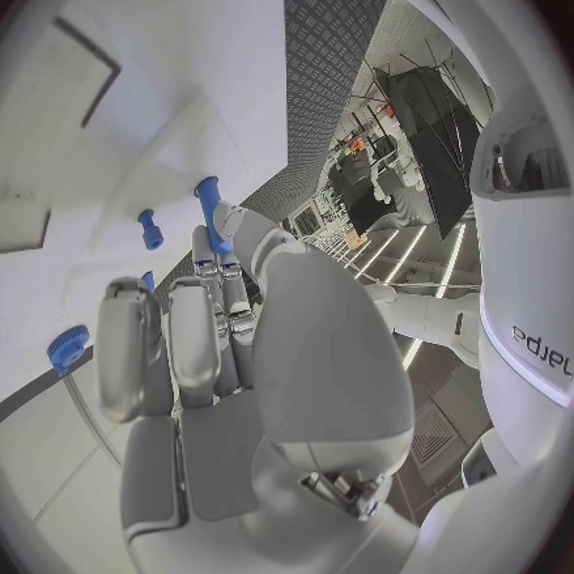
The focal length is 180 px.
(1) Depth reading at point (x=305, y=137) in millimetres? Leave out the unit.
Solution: 181
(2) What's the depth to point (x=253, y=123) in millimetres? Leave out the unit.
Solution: 105
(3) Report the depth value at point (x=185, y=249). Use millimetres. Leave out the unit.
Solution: 207
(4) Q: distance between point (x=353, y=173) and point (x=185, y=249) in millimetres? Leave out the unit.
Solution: 1819
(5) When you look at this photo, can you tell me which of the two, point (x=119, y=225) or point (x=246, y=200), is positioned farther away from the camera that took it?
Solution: point (x=246, y=200)
